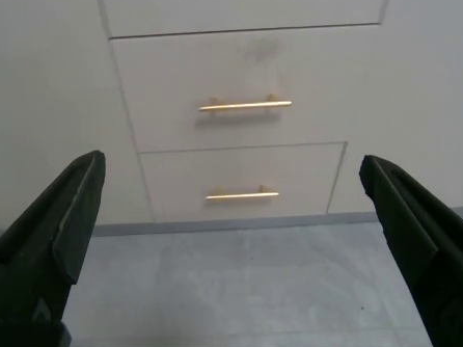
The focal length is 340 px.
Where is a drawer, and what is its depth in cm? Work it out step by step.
Location: (293, 170)
Edge pixels: (148, 188), (335, 178)
Size in pixels = sqrt((335 - 148)**2 + (188 - 178)**2) = 187 px
True size ~ 40.1 cm
Depth = focal length * true size / size in pixels = 340 * 40.1 / 187 = 72.9 cm
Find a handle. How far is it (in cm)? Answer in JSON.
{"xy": [264, 192], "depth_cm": 76.7}
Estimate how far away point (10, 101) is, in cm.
56.0
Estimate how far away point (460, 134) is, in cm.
65.2
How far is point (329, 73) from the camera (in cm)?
54.4
